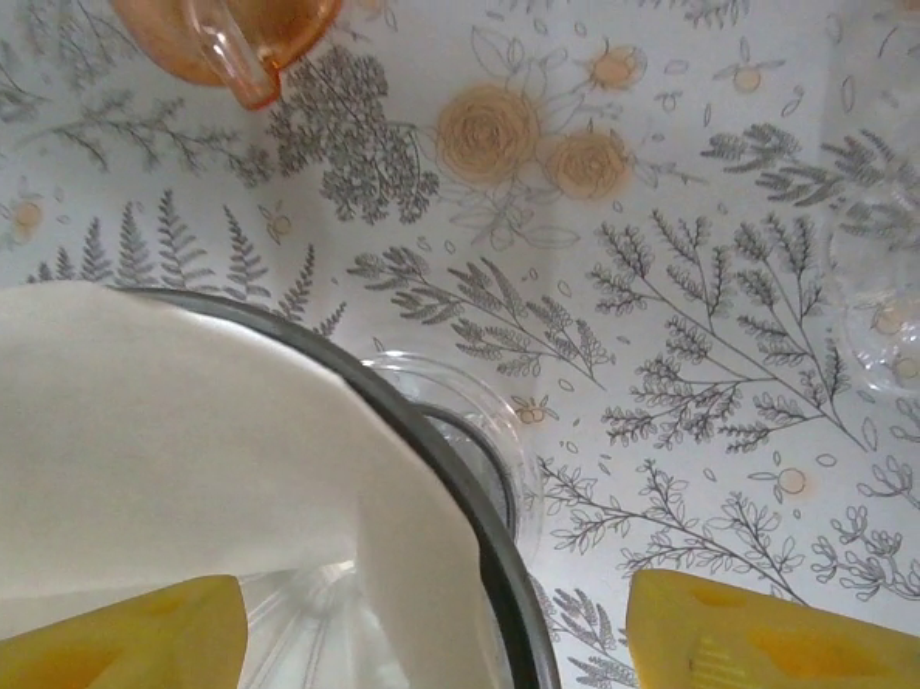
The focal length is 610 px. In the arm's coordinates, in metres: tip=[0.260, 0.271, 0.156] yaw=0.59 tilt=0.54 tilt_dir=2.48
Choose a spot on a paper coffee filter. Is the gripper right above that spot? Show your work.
Paper coffee filter: pixel (126, 445)
Spot straight below the gripper: (500, 488)
Error right in the picture ≈ -0.043 m
Error up in the picture ≈ 0.025 m
Picture right, in the arm's axes = (cos(yaw), sin(yaw)) = (cos(0.59), sin(0.59)) = (0.831, 0.556)
Picture up, in the arm's axes = (-sin(yaw), cos(yaw)) = (-0.556, 0.831)
Move = error right × picture right + error up × picture up = -0.043 × (0.831, 0.556) + 0.025 × (-0.556, 0.831) = (-0.050, -0.003) m
Goal = tip + move = (0.260, 0.271) + (-0.050, -0.003) = (0.210, 0.268) m
Distance to move = √((-0.050)² + (-0.003)²) = 0.050 m
Lined up (within 0.02 m)? 0.050 ≥ 0.02, so no
